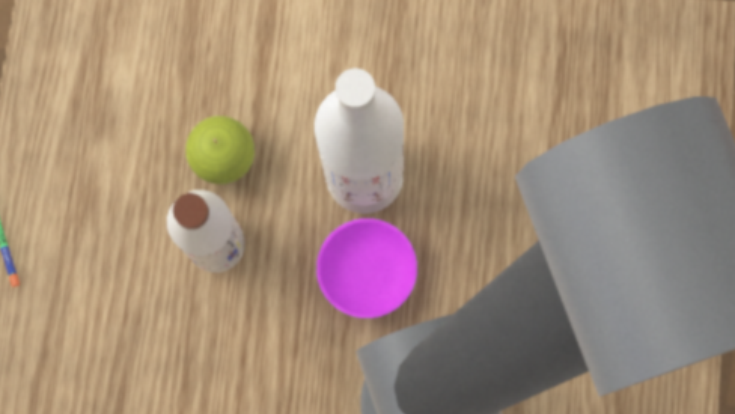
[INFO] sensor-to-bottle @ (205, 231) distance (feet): 3.8
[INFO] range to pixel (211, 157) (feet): 4.1
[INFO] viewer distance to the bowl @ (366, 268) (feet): 4.2
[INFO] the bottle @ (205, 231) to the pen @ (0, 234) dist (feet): 0.9
